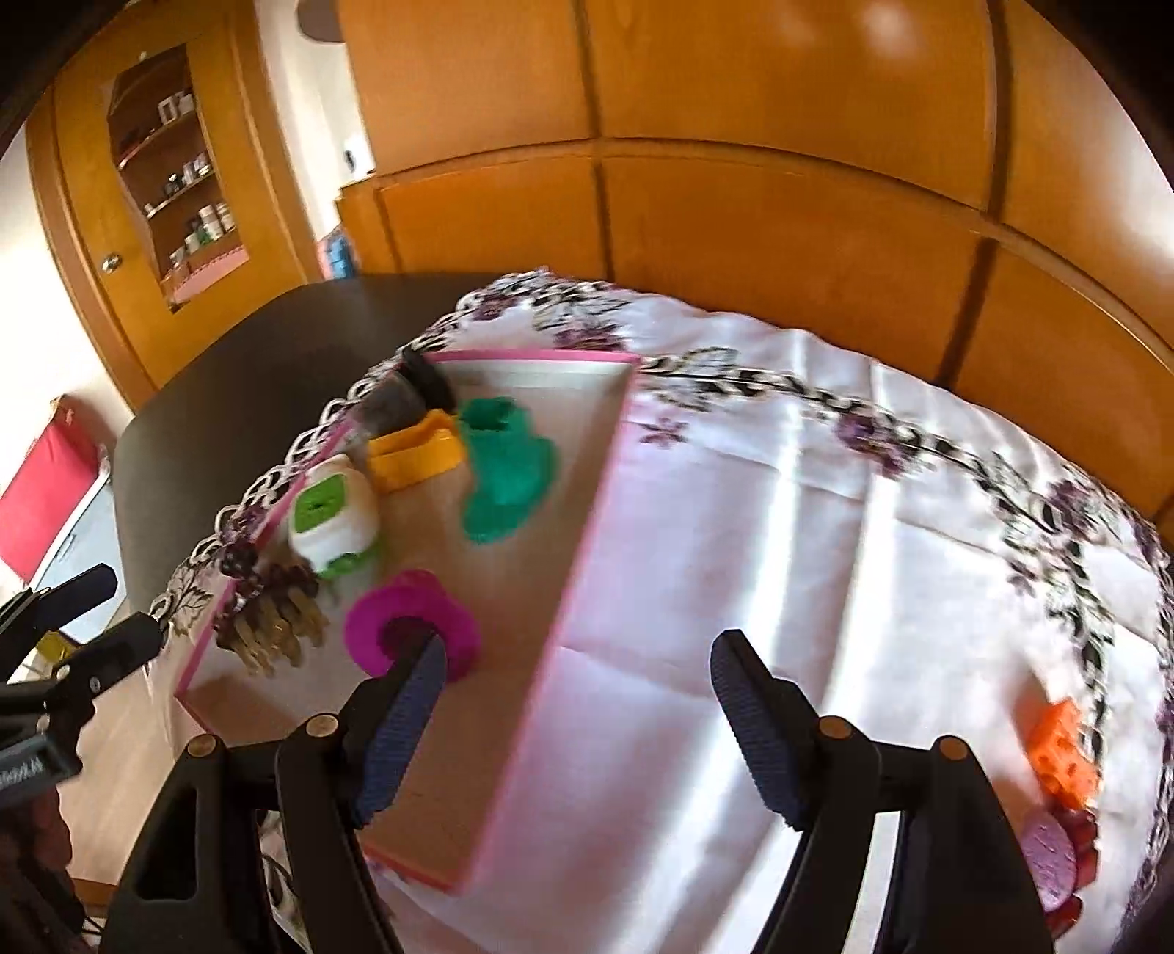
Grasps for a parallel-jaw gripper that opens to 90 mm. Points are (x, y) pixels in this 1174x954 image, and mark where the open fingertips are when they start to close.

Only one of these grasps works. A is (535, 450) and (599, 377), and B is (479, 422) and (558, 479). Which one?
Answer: B

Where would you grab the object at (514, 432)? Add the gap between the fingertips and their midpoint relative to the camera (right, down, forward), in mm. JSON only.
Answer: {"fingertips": [[448, 502], [569, 429]], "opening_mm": 76, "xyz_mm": [-34, -25, 228]}

